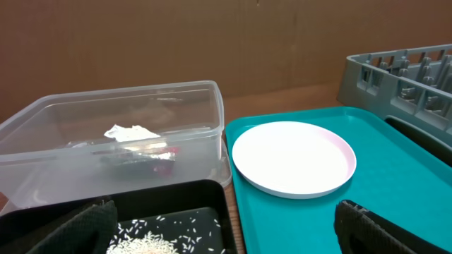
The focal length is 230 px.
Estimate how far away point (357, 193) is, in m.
0.307
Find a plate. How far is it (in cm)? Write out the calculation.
Location: (294, 159)
Edge pixels: (232, 160), (355, 160)
Size in pixels = 355 − 232 = 123 px
True size ≈ 18.2 cm
Distance = focal length × true size ÷ size in pixels = 230 × 18.2 ÷ 123 = 34.0 cm
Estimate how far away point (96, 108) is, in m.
0.424
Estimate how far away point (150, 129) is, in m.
0.462
